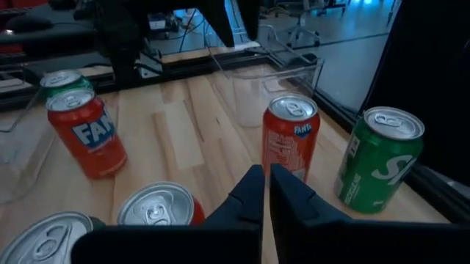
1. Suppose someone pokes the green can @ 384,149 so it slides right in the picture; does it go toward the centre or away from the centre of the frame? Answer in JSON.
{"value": "away from the centre"}
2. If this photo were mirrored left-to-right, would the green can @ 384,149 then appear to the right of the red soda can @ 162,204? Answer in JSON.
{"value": "no"}
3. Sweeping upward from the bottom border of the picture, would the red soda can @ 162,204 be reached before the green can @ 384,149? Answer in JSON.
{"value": "yes"}
